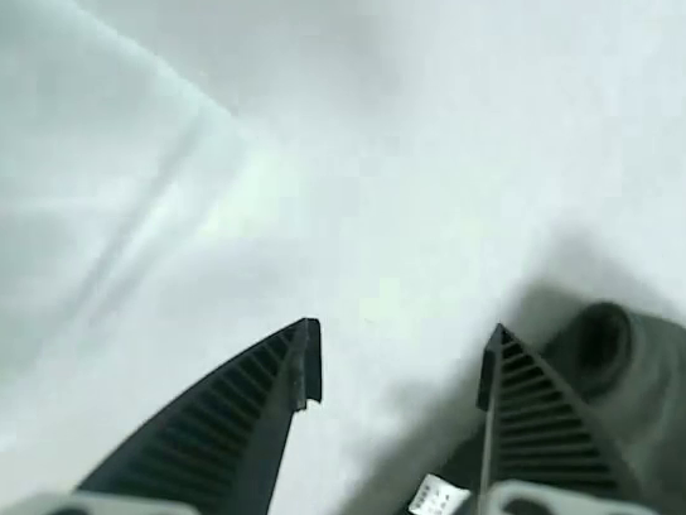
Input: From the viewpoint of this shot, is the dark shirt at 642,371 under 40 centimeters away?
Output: yes
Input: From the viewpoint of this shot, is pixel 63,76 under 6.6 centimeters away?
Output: no
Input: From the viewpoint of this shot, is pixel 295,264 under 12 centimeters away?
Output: no
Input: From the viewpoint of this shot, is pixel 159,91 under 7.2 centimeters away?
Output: no
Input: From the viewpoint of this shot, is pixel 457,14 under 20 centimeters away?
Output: yes
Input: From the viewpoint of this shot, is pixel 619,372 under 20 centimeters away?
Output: yes
